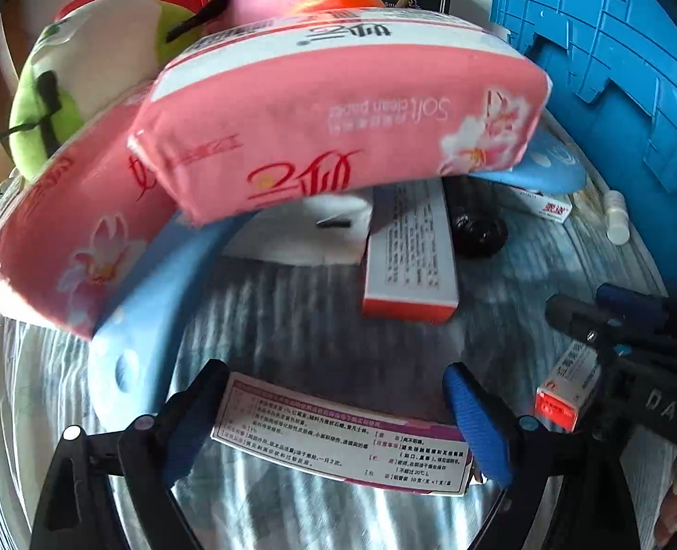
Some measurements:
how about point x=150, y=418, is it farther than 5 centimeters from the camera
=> Yes.
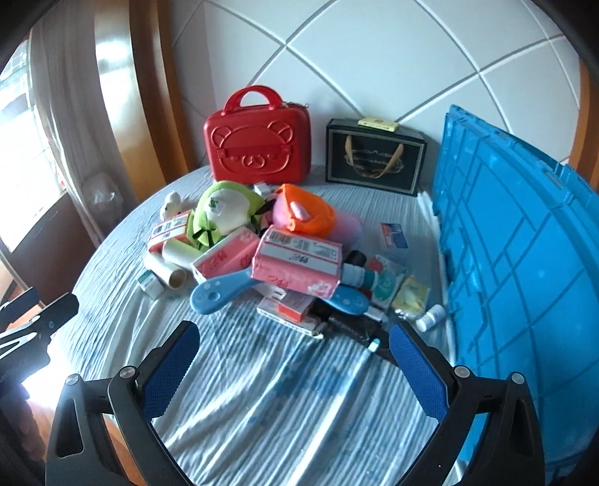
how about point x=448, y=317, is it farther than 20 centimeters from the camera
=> Yes.
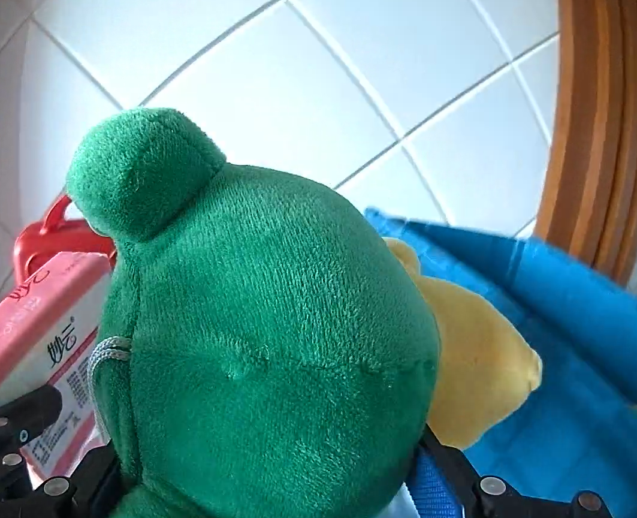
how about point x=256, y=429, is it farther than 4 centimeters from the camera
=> Yes.
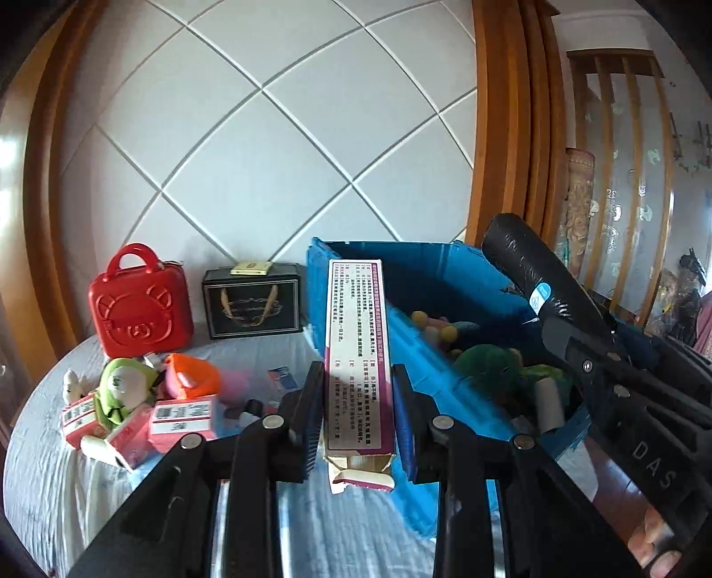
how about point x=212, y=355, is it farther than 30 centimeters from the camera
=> Yes.
